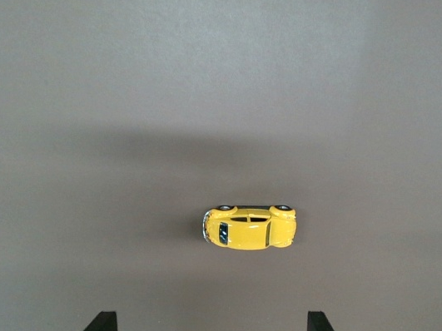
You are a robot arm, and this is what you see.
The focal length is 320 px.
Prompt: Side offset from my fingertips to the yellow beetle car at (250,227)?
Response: right 2.8 cm

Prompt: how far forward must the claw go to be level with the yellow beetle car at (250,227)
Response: 19.2 cm

